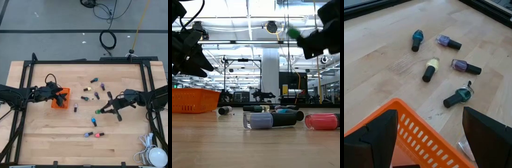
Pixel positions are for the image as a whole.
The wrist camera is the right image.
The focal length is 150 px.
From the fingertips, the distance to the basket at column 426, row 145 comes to 81 millimetres.
